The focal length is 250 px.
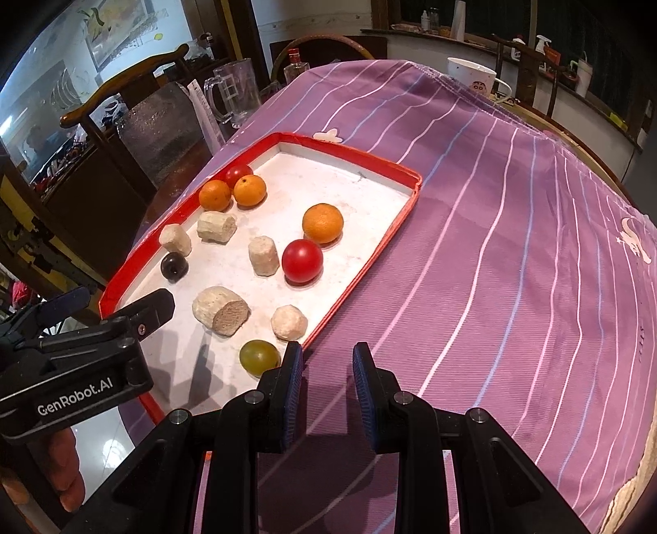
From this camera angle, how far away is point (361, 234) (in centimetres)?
21.5

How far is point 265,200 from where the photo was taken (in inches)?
9.92

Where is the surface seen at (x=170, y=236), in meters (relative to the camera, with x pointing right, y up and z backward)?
(-0.149, 0.044, -0.208)

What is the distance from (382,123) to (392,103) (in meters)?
0.069

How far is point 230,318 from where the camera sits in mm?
173

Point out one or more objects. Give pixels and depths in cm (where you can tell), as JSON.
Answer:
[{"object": "glass mug", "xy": [234, 95]}, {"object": "red-rimmed tray", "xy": [414, 193], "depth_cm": 19.6}, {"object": "green fruit", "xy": [260, 356], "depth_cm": 15.3}]

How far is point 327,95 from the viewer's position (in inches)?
12.73

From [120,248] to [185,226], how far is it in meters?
0.888

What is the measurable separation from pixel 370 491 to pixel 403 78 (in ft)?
1.849

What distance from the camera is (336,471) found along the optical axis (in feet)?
0.426

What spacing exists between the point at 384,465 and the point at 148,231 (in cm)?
39.6

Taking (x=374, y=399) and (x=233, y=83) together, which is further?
(x=233, y=83)

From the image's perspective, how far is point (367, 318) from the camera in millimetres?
179

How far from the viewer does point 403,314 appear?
178 mm

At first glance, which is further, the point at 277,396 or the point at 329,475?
the point at 329,475

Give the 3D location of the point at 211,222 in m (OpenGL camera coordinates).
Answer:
(-0.106, 0.057, -0.216)

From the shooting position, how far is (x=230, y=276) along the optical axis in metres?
0.210

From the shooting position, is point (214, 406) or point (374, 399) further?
point (214, 406)
